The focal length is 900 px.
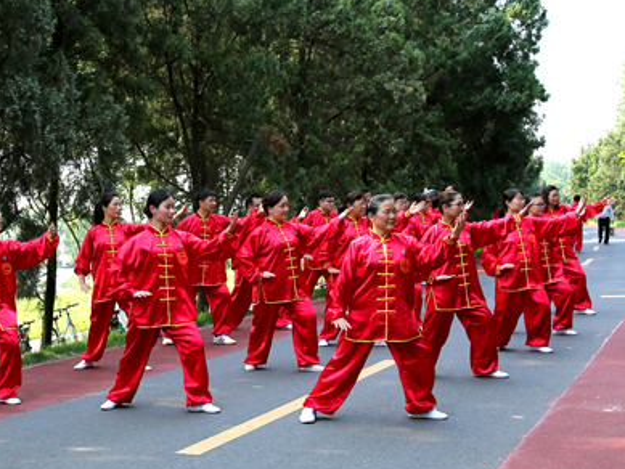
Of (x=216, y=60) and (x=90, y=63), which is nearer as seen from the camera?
(x=90, y=63)

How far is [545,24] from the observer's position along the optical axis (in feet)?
104

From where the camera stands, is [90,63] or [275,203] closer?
[275,203]

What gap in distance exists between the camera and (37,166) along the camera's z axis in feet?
43.5

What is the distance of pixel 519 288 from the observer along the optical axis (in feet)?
35.8

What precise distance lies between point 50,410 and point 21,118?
590 cm

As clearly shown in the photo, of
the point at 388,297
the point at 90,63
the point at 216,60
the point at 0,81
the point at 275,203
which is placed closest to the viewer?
the point at 388,297

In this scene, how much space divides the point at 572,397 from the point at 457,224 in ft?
6.20

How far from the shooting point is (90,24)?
1442 centimetres

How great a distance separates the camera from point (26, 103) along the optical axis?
41.6 ft

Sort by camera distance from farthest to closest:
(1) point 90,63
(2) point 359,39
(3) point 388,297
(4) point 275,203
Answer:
(2) point 359,39 > (1) point 90,63 > (4) point 275,203 > (3) point 388,297

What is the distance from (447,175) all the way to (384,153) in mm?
3789

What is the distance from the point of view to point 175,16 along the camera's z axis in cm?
1750

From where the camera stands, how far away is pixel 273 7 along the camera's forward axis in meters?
19.4

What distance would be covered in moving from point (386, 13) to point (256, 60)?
21.6 ft

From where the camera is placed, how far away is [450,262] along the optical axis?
9.14m

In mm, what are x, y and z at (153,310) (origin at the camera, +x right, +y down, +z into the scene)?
(-1406, 672, 7957)

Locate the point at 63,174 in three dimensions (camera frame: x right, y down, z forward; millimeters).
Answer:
(-3924, -950, 14079)

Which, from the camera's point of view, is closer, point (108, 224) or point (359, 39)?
point (108, 224)

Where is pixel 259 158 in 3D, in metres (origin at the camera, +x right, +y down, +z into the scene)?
(-1.14, -1.64, 19.26)

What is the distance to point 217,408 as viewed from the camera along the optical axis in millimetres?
7810

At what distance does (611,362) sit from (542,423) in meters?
3.18

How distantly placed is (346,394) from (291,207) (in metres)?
13.8
